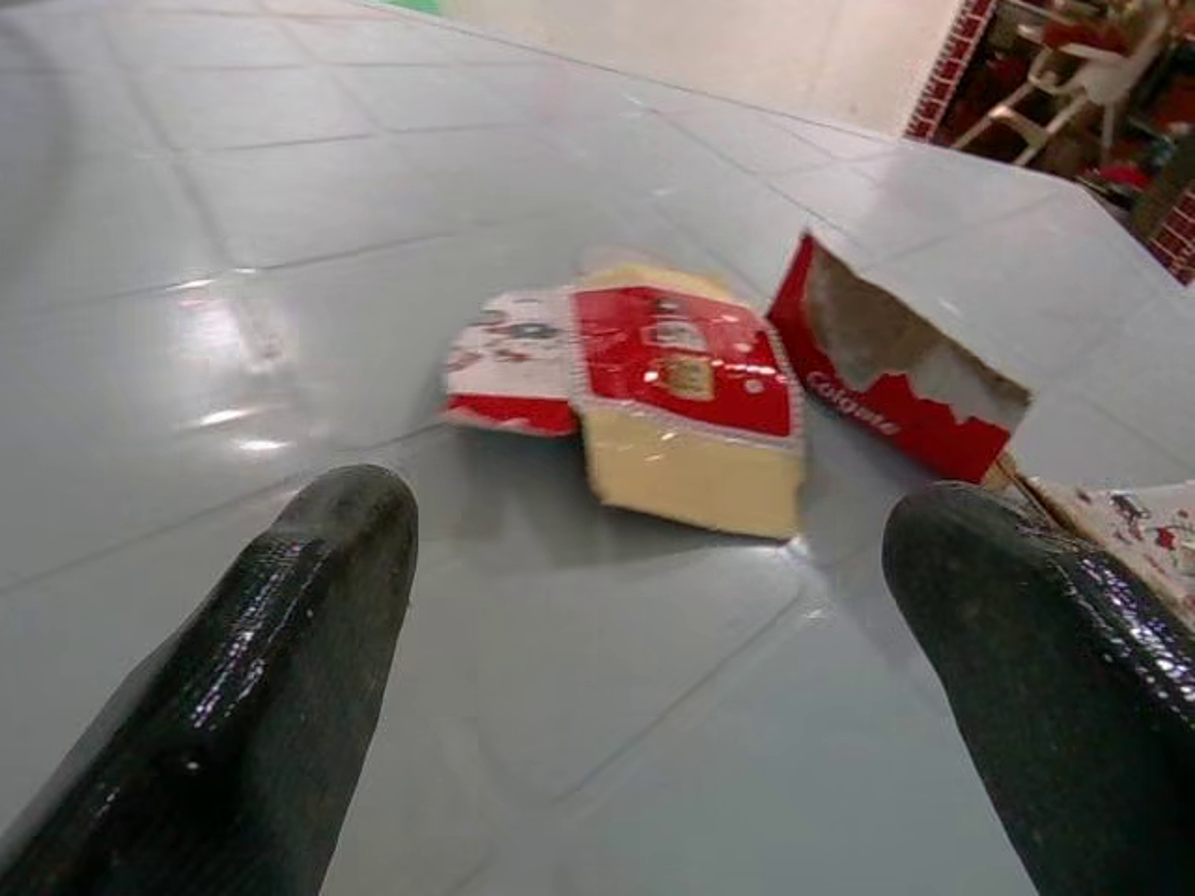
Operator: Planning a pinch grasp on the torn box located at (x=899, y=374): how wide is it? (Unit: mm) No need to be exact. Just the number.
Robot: 42
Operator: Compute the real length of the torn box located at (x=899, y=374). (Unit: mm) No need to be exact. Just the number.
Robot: 100
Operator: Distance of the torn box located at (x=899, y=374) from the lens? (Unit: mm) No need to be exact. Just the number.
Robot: 254
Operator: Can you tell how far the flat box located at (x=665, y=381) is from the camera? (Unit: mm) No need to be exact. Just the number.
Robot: 239
